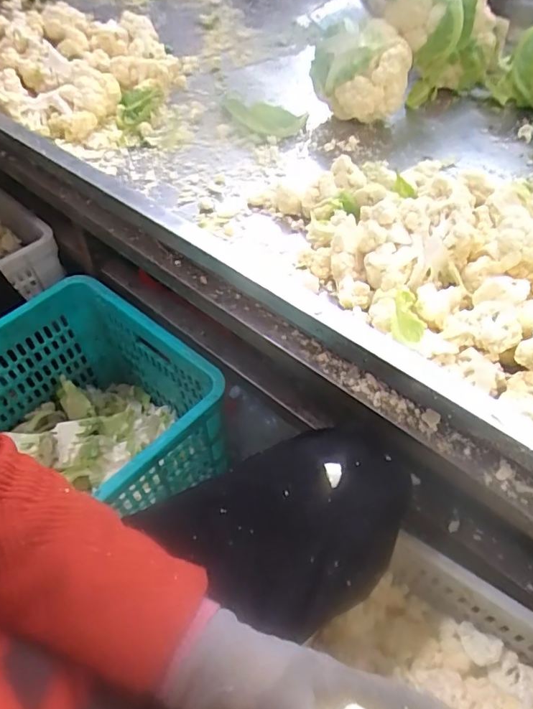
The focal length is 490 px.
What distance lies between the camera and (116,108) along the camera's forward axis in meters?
0.875

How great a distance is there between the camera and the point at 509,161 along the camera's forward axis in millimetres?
833

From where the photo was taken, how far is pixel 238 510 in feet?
1.337

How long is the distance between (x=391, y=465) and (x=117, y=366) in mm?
625

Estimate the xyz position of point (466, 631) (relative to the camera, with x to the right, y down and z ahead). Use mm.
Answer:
(226, 313, 533)

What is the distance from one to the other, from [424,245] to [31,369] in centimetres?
63.9

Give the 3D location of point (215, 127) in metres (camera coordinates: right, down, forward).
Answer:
(-0.091, -0.411, 0.916)

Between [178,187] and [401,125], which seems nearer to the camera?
[178,187]

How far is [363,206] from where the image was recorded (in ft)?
2.270

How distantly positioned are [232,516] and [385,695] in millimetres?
169

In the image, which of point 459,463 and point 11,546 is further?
point 459,463

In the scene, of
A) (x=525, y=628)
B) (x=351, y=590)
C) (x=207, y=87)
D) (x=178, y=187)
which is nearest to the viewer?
(x=351, y=590)

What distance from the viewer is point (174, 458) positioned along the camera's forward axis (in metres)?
0.688

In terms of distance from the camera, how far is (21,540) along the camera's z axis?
0.289 metres

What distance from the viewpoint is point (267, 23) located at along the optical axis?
1238 mm

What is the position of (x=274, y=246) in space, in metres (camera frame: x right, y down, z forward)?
(0.011, -0.149, 0.689)

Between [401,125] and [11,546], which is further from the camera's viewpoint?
[401,125]

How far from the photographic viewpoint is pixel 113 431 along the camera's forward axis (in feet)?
2.730

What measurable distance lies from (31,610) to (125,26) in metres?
1.111

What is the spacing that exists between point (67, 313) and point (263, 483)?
52.0 cm

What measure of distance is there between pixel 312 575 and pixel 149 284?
1.903ft

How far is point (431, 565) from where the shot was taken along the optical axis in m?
0.527

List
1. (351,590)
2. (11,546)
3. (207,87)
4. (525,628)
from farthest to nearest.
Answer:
(207,87) → (525,628) → (351,590) → (11,546)
